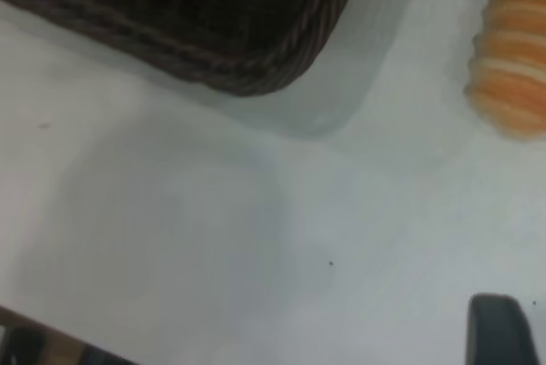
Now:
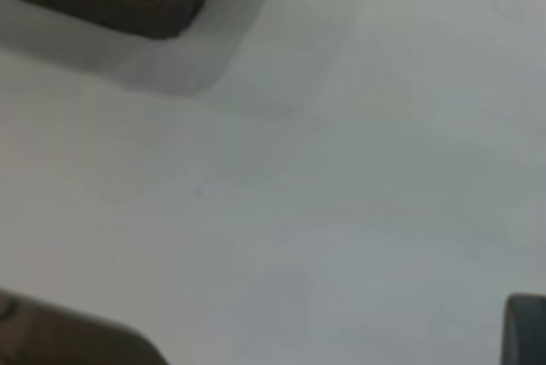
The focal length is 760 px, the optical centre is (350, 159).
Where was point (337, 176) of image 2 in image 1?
[487, 255]
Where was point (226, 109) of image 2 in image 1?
[359, 160]
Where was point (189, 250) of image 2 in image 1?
[317, 336]
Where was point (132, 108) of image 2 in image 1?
[256, 155]
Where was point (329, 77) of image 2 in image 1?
[484, 119]
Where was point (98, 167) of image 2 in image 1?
[221, 228]
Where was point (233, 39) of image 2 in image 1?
[369, 66]
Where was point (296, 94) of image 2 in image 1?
[441, 142]
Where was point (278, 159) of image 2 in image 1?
[418, 229]
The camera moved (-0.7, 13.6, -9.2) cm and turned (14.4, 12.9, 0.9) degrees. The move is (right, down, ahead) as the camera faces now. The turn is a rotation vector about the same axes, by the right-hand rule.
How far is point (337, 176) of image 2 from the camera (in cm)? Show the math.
Match in image 1: (487, 255)
Lens distortion: small
With the camera's turn undone = (487, 255) rotated by (-14.4, -12.9, -0.9) degrees = (320, 456)
Disparity in y = 456 - 176 = 280 px
Pixels from centre = 456 - 159 = 297 px
Depth = (focal length × move down - pixels from centre × move ahead) / disparity = (760 × 13.6 - 297 × (-9.2)) / 280 = (10336 - (-2732.4)) / 280 = 13068.4 / 280 = 46.7 cm
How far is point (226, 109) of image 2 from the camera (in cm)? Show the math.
Match in image 1: (359, 160)
Lens distortion: small
With the camera's turn undone = (359, 160) rotated by (-14.4, -12.9, -0.9) degrees = (183, 360)
Disparity in y = 360 - 109 = 251 px
Pixels from centre = 360 - 159 = 201 px
Depth = (focal length × move down - pixels from centre × move ahead) / disparity = (760 × 13.6 - 201 × (-9.2)) / 251 = (10336 - (-1849.2)) / 251 = 12185.2 / 251 = 48.5 cm
